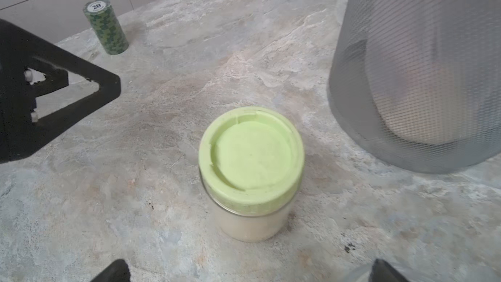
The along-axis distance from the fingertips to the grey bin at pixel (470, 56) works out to 0.126 metres.
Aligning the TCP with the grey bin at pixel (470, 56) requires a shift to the right.
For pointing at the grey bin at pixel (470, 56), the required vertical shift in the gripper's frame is up.
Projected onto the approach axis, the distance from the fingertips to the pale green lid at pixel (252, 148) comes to 0.103 metres.
